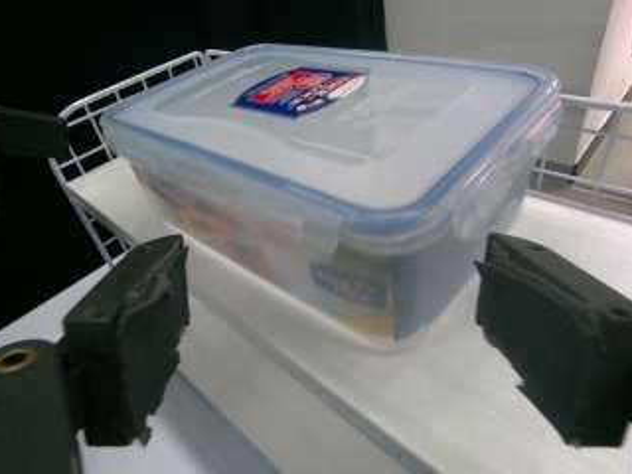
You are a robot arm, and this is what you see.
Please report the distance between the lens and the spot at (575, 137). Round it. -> The scene depth at the spot at (575, 137) is 145 cm.
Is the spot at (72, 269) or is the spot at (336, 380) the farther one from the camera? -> Of the spot at (72, 269) and the spot at (336, 380), the one sitting further away is the spot at (72, 269).
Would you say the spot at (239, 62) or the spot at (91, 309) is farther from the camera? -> Between the spot at (91, 309) and the spot at (239, 62), the one that lies farther from the camera is the spot at (239, 62).
